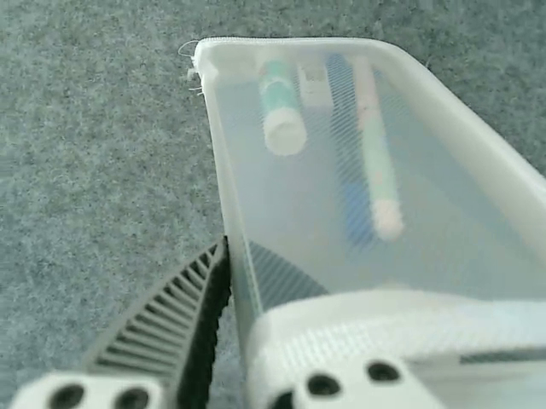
Prompt: Report the point-to-point distance between the small white eraser at (313, 86) and the spot at pixel (117, 273).
a: 16.2 cm b: 26.8 cm c: 44.3 cm d: 73.3 cm
Response: a: 16.2 cm

Prompt: Is the camera closer to the spot at pixel (78, 352) than to the small white eraser at (313, 86)?
a: No b: Yes
Response: a: No

Prompt: Say how far the spot at pixel (392, 78) is from the spot at pixel (43, 261).
a: 43.0 cm b: 23.8 cm
Response: b: 23.8 cm

Prompt: Tell me the distance between the spot at pixel (94, 66) and the spot at pixel (78, 352).
a: 11.0 cm b: 4.2 cm c: 6.8 cm d: 17.9 cm
Response: d: 17.9 cm

Prompt: Is it more than 20 cm from the camera to the spot at pixel (117, 273)?
a: No b: Yes
Response: b: Yes

Prompt: The spot at pixel (20, 319) is how far from the camera?
a: 4.1 cm b: 23.8 cm c: 13.2 cm d: 7.3 cm
Response: b: 23.8 cm

Prompt: Based on this photo, what's the distance between the spot at pixel (20, 319) and the spot at pixel (383, 79)?
a: 82.6 cm b: 26.1 cm c: 14.7 cm d: 46.5 cm
Response: b: 26.1 cm

Prompt: What's the distance to the spot at pixel (392, 78) from the camera position?
a: 37.7 cm b: 22.4 cm
Response: b: 22.4 cm

